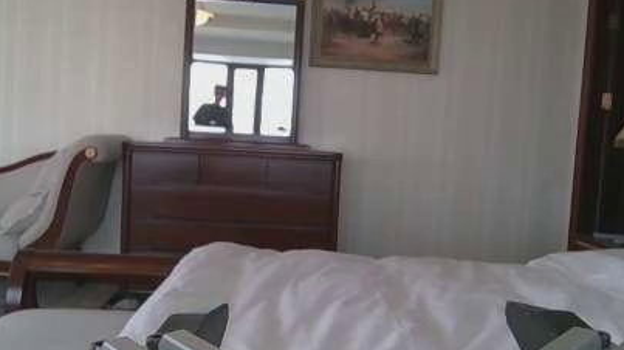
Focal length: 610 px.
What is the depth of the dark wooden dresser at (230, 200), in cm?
324.8
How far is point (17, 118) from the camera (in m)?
3.610
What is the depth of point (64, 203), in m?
2.950
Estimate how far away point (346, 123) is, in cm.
381.4
